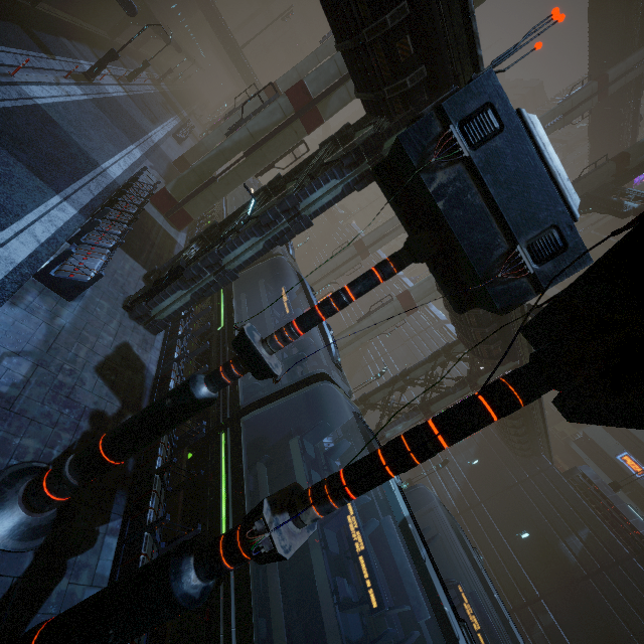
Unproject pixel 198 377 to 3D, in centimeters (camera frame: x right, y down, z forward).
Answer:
(-188, 85, 492)

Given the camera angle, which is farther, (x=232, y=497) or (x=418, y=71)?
(x=418, y=71)

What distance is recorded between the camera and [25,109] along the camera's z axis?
12258 mm

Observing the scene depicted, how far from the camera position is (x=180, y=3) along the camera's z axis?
42.2 m

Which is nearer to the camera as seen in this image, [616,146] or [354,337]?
[354,337]

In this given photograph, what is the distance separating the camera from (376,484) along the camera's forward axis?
277 centimetres

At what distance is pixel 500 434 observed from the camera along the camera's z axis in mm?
25484

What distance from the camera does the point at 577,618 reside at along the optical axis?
63.4 ft

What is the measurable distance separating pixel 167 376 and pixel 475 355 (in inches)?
581

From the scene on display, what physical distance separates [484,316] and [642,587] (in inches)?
781

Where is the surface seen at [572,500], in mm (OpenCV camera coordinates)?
(17497, 12498, 22531)

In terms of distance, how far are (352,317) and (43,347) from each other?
40.6 metres

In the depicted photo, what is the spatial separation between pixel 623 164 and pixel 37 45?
122ft

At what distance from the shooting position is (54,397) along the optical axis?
6980 mm

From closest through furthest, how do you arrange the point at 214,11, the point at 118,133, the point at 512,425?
the point at 118,133 < the point at 512,425 < the point at 214,11

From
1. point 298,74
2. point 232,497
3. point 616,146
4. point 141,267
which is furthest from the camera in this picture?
point 616,146

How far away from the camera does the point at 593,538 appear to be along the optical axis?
20875 mm

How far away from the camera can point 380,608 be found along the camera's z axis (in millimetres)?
4969

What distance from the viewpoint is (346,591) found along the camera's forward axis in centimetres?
590

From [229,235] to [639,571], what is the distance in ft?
96.3

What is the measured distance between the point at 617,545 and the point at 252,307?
26766mm

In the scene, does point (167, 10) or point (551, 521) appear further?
point (167, 10)

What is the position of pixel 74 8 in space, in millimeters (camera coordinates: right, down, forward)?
(-18940, -24032, 24688)
